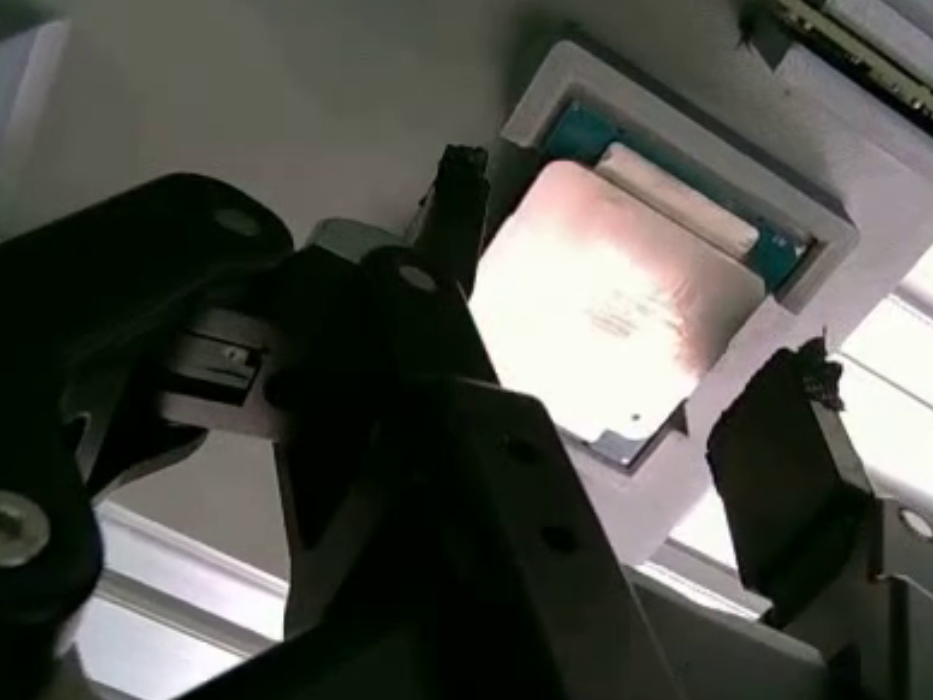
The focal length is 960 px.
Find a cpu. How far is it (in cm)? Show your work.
Location: (599, 311)
Endpoints: (499, 236), (698, 380)
Size in the image = √((698 − 499)² + (380 − 236)²) = 246 px
Real size ≈ 4.2 cm
Distance = focal length × real size / size in the image = 960 × 4.2 / 246 = 16.4 cm
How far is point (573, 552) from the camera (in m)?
0.079
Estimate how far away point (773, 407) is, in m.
0.141
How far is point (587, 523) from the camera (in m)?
0.083
